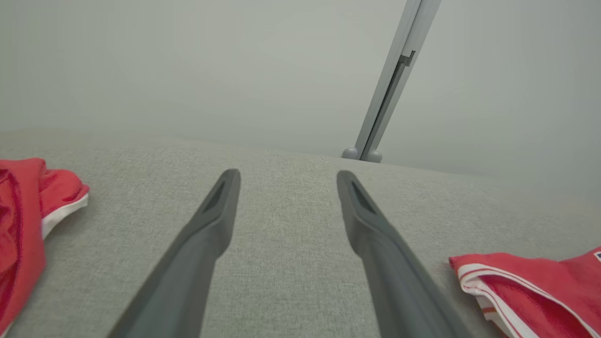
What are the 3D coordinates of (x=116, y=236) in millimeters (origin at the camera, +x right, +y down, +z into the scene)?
(-147, 54, 203)

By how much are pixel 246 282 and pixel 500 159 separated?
0.850 m

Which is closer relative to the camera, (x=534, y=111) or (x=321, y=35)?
(x=321, y=35)

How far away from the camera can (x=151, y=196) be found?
247mm

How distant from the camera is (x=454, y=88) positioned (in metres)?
0.622

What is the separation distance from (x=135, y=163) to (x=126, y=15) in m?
0.403

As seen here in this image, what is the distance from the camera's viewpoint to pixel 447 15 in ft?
1.731

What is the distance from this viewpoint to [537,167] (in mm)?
776

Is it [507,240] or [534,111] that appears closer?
[507,240]

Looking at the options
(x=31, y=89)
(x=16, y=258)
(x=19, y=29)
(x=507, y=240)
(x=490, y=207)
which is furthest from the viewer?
(x=31, y=89)

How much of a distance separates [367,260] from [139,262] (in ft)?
0.599

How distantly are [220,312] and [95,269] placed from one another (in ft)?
0.315

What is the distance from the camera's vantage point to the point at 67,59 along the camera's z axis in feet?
1.741

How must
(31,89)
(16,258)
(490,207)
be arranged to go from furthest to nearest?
(31,89), (490,207), (16,258)

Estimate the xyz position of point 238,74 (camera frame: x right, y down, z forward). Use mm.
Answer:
(-140, -215, 573)

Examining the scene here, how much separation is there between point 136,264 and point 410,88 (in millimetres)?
635

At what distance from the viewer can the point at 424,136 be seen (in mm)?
695

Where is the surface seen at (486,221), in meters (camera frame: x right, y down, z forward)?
(0.226, 0.064, 0.312)

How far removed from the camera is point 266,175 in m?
0.311

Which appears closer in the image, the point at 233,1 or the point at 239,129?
the point at 233,1

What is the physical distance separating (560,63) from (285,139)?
2.293ft

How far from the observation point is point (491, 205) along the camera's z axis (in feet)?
1.160

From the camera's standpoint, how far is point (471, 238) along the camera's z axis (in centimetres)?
27.9
